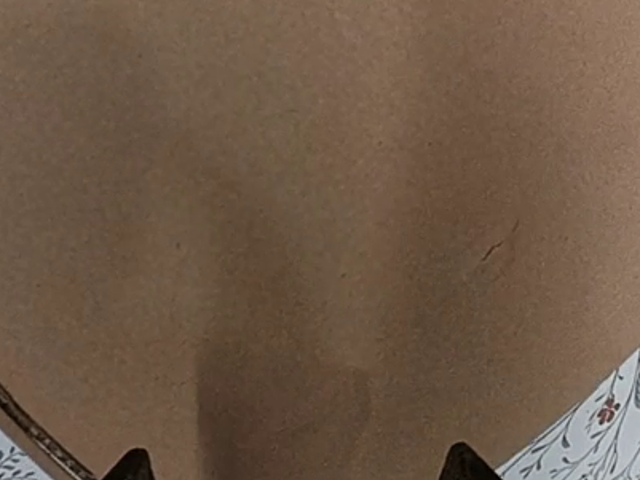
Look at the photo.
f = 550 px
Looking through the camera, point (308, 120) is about 107 millimeters away.
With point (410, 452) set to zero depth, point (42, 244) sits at -37 millimeters.
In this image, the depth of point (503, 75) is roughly 114 millimeters.
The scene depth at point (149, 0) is 91 millimeters.
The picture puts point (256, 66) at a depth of 101 millimeters.
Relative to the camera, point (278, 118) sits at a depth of 106 millimeters.
